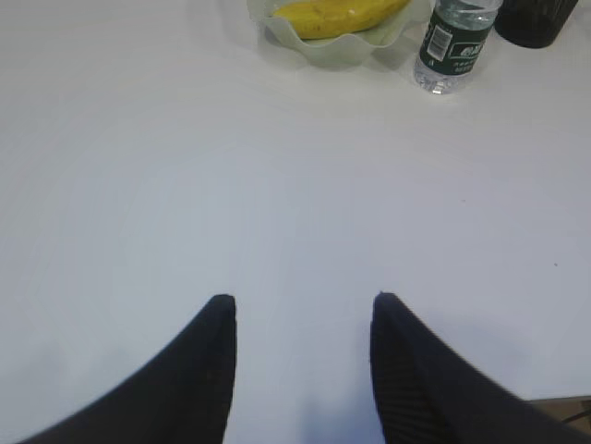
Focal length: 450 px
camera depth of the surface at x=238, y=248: 0.379 m
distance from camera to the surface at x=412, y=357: 0.086 m
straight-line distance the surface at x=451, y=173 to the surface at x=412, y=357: 0.385 m
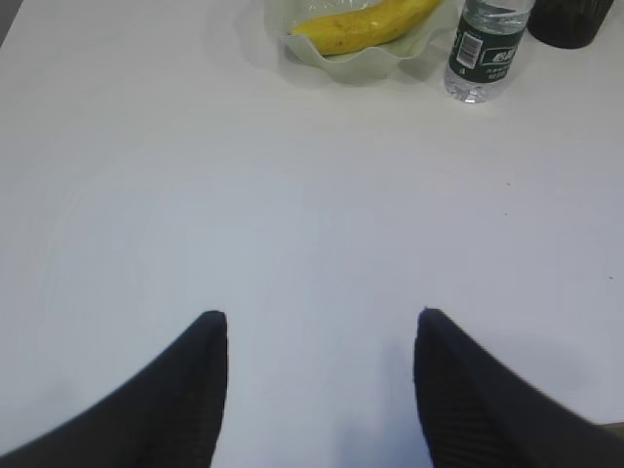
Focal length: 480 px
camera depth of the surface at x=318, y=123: 0.482 m
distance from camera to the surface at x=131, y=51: 0.542 m
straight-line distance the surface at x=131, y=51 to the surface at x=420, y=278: 0.406 m
